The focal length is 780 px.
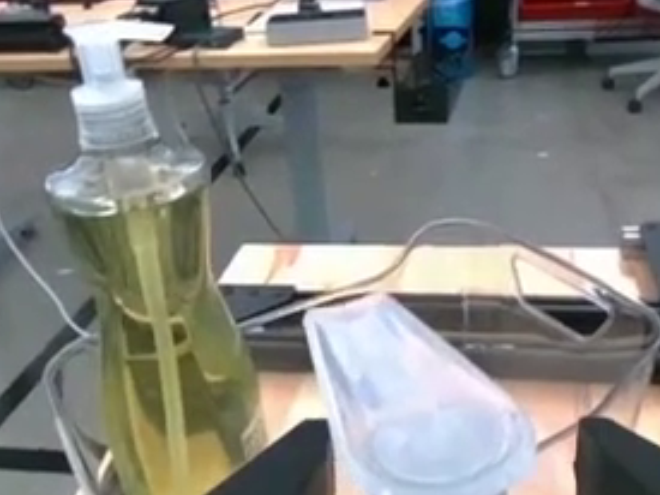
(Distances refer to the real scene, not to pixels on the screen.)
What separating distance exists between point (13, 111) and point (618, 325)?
166.00 inches

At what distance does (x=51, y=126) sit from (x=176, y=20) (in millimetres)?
2433

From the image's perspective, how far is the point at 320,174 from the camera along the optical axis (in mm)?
2200

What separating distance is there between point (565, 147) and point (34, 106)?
276.7 cm

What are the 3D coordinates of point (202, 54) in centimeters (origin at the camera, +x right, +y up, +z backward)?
(-26.0, 39.7, -168.4)

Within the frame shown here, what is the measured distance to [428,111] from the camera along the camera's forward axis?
175.0cm

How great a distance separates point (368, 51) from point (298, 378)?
120.5cm

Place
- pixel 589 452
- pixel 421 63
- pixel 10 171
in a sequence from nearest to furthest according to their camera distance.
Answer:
pixel 589 452 < pixel 421 63 < pixel 10 171

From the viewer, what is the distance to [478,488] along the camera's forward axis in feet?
0.33

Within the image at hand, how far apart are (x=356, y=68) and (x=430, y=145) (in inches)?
68.68

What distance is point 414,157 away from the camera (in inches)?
126.37

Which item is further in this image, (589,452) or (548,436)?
(548,436)

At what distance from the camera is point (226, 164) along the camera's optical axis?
3230mm

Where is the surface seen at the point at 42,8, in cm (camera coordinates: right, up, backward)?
(-78.7, 65.1, -227.3)

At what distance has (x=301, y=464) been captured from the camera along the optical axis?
87mm

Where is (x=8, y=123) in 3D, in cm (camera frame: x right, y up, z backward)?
(-159.1, 60.3, -406.6)

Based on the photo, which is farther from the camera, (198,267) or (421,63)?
(421,63)

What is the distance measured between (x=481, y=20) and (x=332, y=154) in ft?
4.21

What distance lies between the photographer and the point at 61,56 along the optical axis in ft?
5.85

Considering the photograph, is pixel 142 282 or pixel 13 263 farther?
pixel 13 263

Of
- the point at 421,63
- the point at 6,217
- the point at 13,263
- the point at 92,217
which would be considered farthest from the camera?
the point at 6,217

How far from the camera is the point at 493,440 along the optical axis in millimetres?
104

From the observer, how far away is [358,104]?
3.89 m
